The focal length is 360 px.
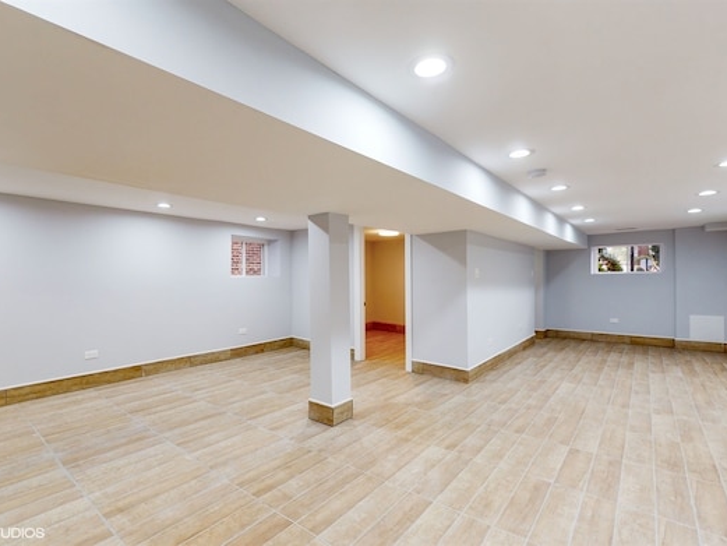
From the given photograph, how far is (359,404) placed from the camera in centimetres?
399

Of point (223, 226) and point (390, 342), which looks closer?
point (223, 226)

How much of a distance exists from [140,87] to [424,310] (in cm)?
446

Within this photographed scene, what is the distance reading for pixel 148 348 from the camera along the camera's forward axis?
5269 millimetres

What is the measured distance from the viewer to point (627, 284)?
24.2 feet

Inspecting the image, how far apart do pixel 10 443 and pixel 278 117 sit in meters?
3.81

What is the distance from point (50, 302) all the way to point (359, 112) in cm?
469

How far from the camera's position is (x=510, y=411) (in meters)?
3.75

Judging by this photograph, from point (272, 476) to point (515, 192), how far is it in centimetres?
347

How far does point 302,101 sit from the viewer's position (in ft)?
5.02

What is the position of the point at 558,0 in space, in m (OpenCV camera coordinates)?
(0.66, -0.92, 1.21)

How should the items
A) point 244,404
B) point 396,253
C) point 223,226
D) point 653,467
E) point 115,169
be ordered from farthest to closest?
point 396,253 → point 223,226 → point 244,404 → point 653,467 → point 115,169

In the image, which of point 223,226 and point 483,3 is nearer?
point 483,3

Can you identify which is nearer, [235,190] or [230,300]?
[235,190]

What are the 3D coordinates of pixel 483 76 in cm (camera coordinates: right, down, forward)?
(57, -93, 169)

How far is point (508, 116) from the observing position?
2116mm

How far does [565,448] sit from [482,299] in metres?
2.52

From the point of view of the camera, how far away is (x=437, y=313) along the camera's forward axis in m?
5.07

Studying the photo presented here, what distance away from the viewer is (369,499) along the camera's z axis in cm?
231

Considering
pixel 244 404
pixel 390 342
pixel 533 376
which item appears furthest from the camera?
pixel 390 342

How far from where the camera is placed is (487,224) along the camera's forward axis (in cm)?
429

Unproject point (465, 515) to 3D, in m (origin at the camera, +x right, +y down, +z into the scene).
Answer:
(0.61, 1.44, 2.13)

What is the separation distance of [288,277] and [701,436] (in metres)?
6.17
